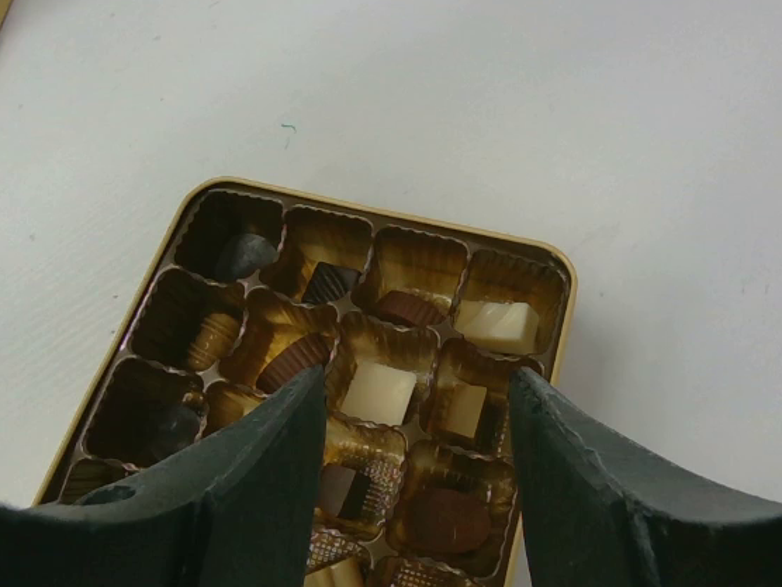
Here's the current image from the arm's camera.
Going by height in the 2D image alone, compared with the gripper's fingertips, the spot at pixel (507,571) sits lower.
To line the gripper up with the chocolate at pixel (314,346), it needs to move 2 inches left.
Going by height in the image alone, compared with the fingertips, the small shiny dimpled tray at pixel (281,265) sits higher.
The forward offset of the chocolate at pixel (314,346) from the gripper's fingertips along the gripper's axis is 3 inches.
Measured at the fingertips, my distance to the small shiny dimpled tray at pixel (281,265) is 6 inches.
